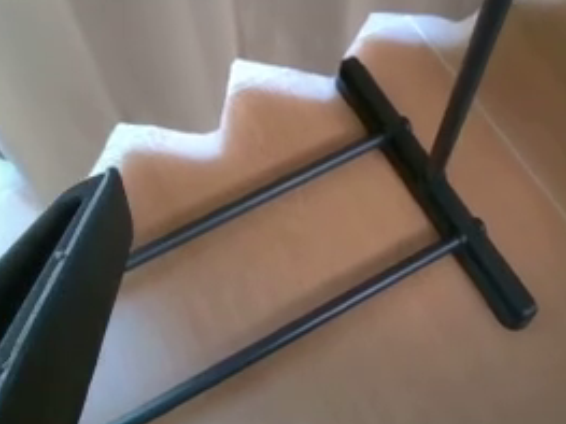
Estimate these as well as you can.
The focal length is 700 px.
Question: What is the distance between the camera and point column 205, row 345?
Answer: 77.3 centimeters.

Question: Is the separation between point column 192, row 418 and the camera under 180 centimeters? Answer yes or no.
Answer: Yes.

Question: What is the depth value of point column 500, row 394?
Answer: 74.5 centimeters.

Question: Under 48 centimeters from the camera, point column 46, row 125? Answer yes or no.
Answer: No.

